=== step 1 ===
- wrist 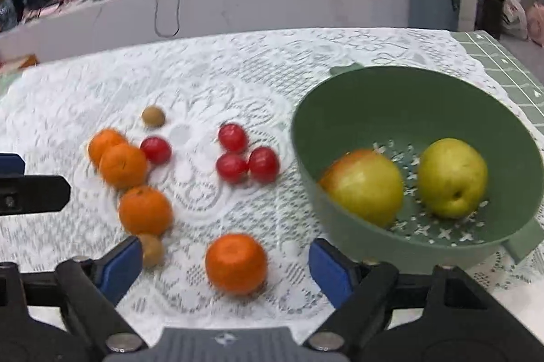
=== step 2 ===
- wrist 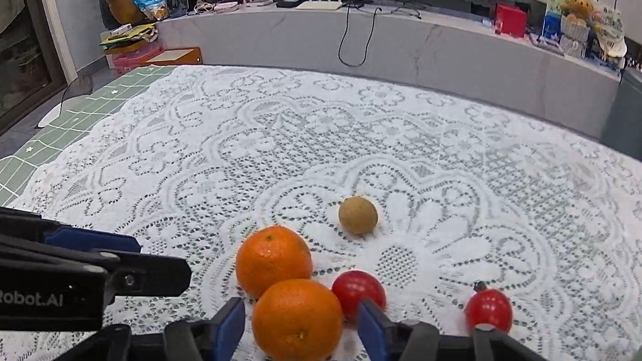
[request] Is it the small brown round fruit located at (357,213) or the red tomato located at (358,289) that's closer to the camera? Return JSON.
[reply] {"estimate": "red tomato"}
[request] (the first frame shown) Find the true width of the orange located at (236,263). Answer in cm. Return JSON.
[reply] {"estimate_cm": 4.3}
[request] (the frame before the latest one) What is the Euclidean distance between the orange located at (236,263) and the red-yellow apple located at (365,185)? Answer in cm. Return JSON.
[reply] {"estimate_cm": 10.1}
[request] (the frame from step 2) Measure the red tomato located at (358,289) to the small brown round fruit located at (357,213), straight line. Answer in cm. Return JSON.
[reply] {"estimate_cm": 6.7}
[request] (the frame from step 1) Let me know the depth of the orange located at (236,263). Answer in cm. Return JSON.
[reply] {"estimate_cm": 21.8}
